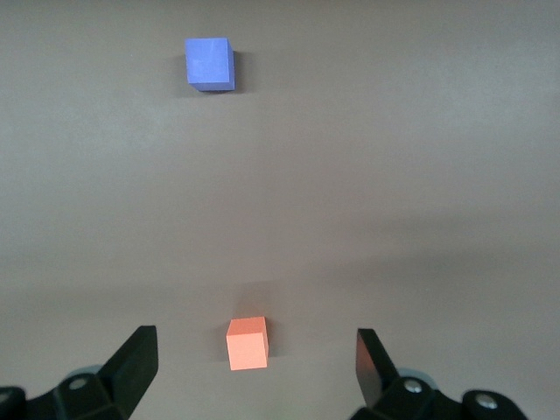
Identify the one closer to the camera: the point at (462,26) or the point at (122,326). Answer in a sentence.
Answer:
Between the point at (462,26) and the point at (122,326), the one more in the foreground is the point at (462,26).
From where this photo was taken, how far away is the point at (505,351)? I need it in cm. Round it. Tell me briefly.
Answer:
The scene depth at the point at (505,351) is 62 cm.
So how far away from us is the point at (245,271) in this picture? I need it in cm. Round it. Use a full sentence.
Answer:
The distance from the camera to the point at (245,271) comes out to 59 cm.
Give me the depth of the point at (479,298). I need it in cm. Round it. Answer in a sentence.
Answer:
From the viewpoint of this photo, the point at (479,298) is 60 cm away.
